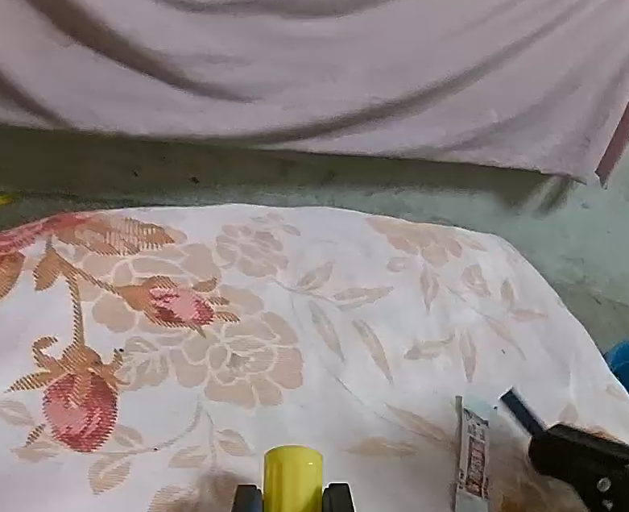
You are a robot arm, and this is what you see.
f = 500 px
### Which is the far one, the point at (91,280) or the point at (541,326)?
The point at (541,326)

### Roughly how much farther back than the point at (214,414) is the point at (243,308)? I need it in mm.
46 millimeters

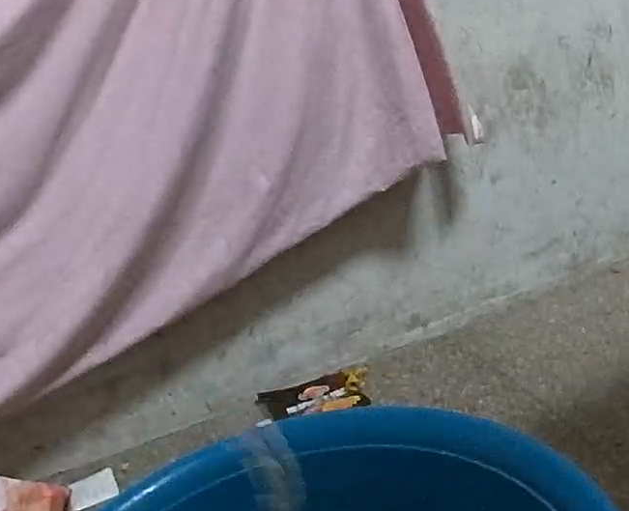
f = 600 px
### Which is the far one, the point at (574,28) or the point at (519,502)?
The point at (574,28)

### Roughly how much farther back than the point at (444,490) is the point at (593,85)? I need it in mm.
1040 millimeters

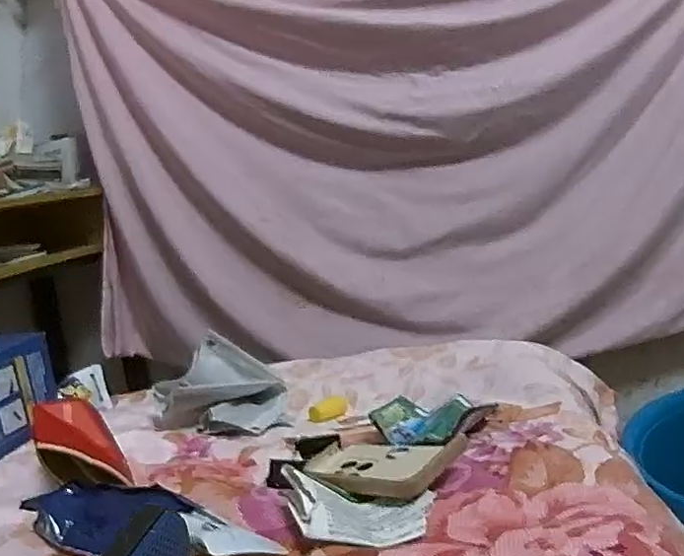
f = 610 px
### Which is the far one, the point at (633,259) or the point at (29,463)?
The point at (633,259)

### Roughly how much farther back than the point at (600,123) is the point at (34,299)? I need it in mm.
411 millimeters

